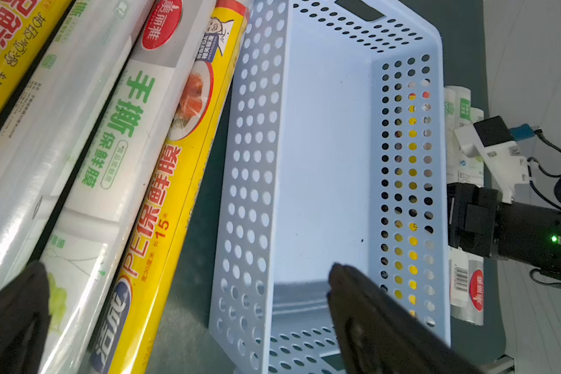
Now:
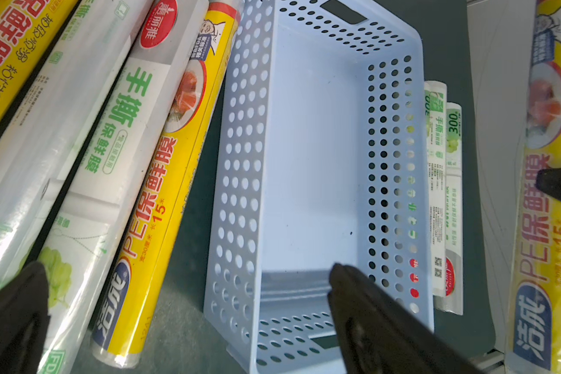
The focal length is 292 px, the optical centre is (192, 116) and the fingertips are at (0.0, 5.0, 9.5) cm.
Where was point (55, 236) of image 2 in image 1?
[48, 257]
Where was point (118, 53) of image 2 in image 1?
[117, 56]
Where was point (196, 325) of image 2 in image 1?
[200, 342]
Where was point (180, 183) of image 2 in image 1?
[185, 196]
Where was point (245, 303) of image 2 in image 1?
[254, 325]
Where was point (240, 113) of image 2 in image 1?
[249, 119]
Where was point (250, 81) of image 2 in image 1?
[260, 85]
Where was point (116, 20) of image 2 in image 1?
[116, 19]
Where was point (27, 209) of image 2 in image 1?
[17, 230]
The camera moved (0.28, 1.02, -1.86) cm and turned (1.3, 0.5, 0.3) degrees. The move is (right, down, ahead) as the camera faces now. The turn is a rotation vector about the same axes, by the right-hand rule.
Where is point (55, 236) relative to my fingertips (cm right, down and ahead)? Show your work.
Match in image 1: (48, 257)
Lens distortion: small
Without the rotation = (48, 257) rotated by (-1.3, -0.5, -0.3) degrees = (44, 267)
Parallax in y = 267 - 236 = 31 px
Pixels from centre = 267 - 116 = 151 px
Depth = (focal length * move down - pixels from centre * move ahead) / parallax = (292 * 1.02 - 151 * (-1.86)) / 31 = (297.84 - (-280.86)) / 31 = 578.7 / 31 = 18.7 cm
Right of the camera ≈ -8.8 cm
Down from the camera ≈ 7.2 cm
Offset = (right, down, depth) - fingertips = (-8.8, 7.2, 18.7) - (0.0, 5.0, 9.5) = (-8.8, 2.2, 9.2) cm
Between the fingers? no
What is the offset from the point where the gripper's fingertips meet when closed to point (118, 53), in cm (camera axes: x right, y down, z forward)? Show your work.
Match in image 1: (117, 56)
Lens distortion: small, but non-square pixels can throw off triangulation
Estimated depth ≈ 22.1 cm
Right of the camera ≈ -5.6 cm
Down from the camera ≈ -4.4 cm
Offset = (right, down, depth) - fingertips = (-5.6, -4.4, 22.1) - (0.0, 5.0, 9.5) = (-5.6, -9.4, 12.6) cm
Between the fingers? no
